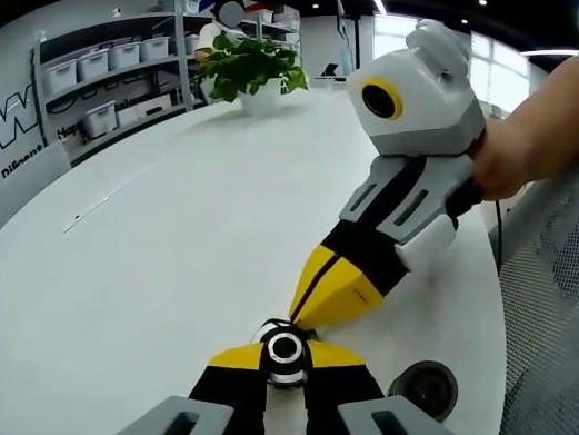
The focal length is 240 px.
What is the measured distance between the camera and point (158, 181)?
0.357 meters

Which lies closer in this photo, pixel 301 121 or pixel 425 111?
pixel 425 111

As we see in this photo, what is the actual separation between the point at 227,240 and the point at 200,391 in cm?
16.9

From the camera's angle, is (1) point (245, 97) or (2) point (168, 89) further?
(2) point (168, 89)

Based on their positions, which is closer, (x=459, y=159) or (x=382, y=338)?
(x=459, y=159)

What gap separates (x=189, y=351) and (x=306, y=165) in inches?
11.80

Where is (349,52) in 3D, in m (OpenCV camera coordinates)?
(0.505, -1.452, 1.643)

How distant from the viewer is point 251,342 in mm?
123

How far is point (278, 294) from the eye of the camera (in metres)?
0.169

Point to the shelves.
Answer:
(113,61)

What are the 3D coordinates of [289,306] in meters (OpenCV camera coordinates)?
(0.000, 0.063, 0.160)

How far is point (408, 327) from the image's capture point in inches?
5.39

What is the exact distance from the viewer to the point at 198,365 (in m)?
0.122

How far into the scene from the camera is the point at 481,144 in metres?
0.101

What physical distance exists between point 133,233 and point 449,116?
1.039 ft

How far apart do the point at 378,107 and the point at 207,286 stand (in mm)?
178

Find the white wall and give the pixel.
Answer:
(12, 127)

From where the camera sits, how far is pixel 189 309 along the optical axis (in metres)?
0.158

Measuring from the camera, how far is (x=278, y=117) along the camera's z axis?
687 mm
